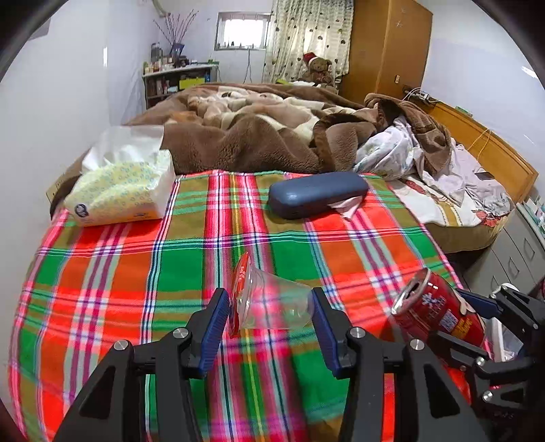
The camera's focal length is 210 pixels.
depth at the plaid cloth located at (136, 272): 0.16 m
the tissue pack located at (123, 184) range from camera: 0.18 m
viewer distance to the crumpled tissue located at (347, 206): 0.25 m
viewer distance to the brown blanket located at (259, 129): 0.39 m
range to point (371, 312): 0.16 m
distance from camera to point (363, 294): 0.17 m
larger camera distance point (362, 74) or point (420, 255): Point (362, 74)
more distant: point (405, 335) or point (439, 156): Point (439, 156)
